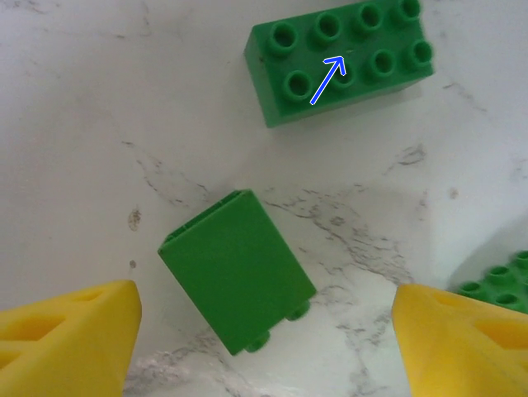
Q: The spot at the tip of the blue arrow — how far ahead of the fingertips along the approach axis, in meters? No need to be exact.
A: 0.05
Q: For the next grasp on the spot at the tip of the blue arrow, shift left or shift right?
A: right
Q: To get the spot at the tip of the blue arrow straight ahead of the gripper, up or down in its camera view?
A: up
